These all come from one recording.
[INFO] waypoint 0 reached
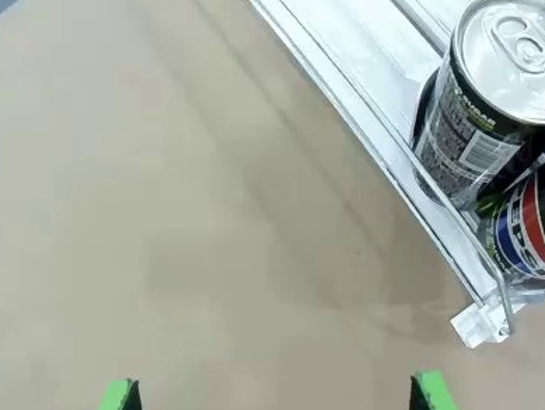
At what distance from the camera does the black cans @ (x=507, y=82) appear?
Seen from the camera, the black cans @ (x=507, y=82) lie at a depth of 14.5 cm.

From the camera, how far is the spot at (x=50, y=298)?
The distance between the lens and the spot at (x=50, y=298) is 27.8 cm.

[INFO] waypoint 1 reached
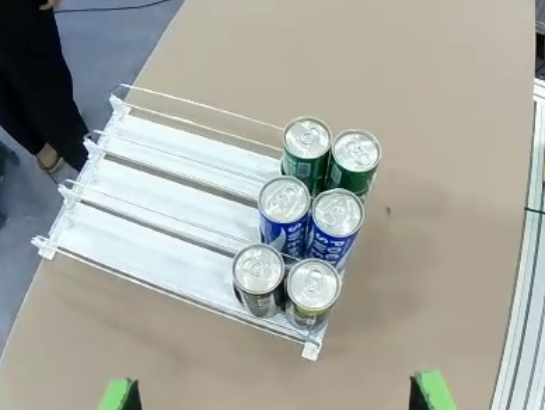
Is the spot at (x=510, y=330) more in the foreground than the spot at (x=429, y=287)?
no

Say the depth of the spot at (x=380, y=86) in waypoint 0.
The z-distance from the camera to the spot at (x=380, y=86) in waypoint 0 is 27.6 cm.

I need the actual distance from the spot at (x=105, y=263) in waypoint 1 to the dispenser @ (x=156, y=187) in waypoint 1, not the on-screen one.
A string stretched from the spot at (x=105, y=263) in waypoint 1 to the dispenser @ (x=156, y=187) in waypoint 1 would measure 12.0 cm.

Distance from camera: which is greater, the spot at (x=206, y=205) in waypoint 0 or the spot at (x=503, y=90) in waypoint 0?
When the spot at (x=206, y=205) in waypoint 0 and the spot at (x=503, y=90) in waypoint 0 are compared by camera distance, the farther is the spot at (x=206, y=205) in waypoint 0.

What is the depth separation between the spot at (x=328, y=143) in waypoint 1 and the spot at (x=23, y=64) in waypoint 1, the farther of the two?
Depth-wise, the spot at (x=23, y=64) in waypoint 1 exceeds the spot at (x=328, y=143) in waypoint 1 by 55.3 cm.

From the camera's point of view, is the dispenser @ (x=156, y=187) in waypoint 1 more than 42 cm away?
yes

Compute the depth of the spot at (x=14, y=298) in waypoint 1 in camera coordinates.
The depth at the spot at (x=14, y=298) in waypoint 1 is 149.6 cm.

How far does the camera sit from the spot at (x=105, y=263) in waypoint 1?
The distance between the lens and the spot at (x=105, y=263) in waypoint 1 is 61.3 cm.

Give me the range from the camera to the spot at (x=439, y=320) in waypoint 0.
The camera is separated from the spot at (x=439, y=320) in waypoint 0 by 24.9 cm.

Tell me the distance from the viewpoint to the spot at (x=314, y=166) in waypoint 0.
The distance between the lens and the spot at (x=314, y=166) in waypoint 0 is 27.5 cm.

